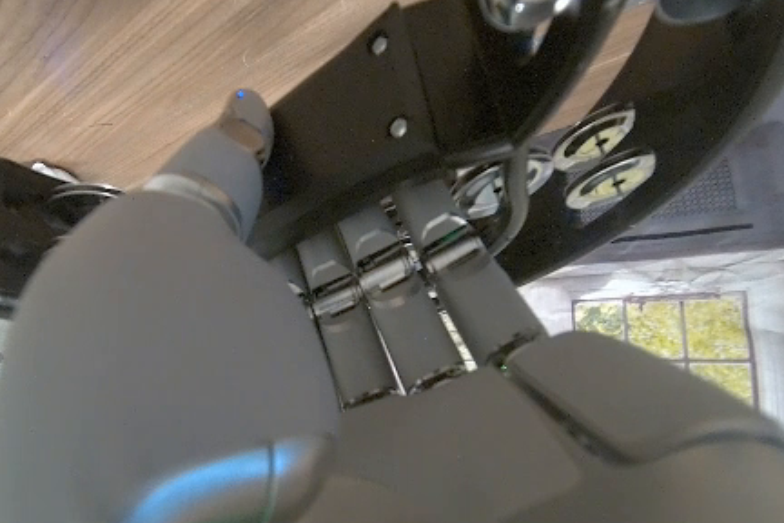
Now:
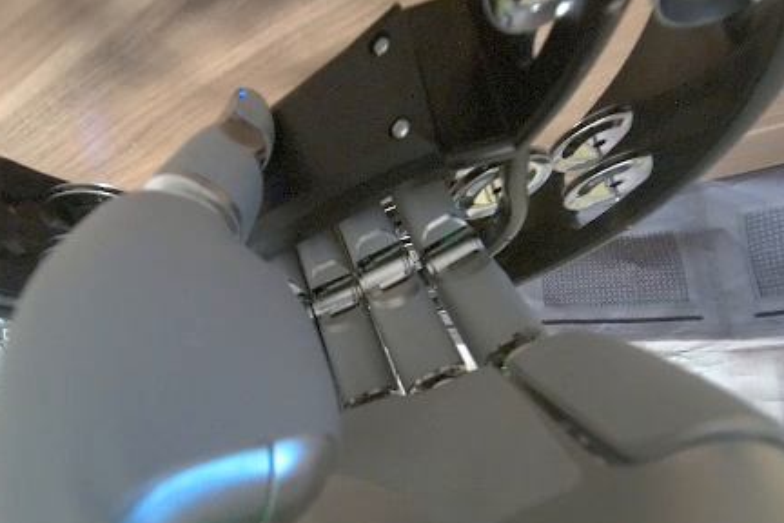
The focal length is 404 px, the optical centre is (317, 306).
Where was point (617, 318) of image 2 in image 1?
[652, 234]
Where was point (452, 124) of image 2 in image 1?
moved
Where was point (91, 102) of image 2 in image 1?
out of view
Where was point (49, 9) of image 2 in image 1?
out of view
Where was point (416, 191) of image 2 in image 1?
moved
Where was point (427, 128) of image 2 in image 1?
moved
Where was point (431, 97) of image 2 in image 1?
moved
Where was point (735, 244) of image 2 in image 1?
out of view
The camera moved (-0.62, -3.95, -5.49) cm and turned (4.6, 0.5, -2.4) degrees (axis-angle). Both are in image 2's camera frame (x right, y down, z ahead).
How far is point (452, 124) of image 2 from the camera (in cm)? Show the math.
Match in image 1: it moved, so can't triangulate
Depth by eye: about 9.9 cm
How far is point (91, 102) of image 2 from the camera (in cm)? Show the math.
Match in image 1: out of view, so can't triangulate
Depth by eye: about 24.4 cm
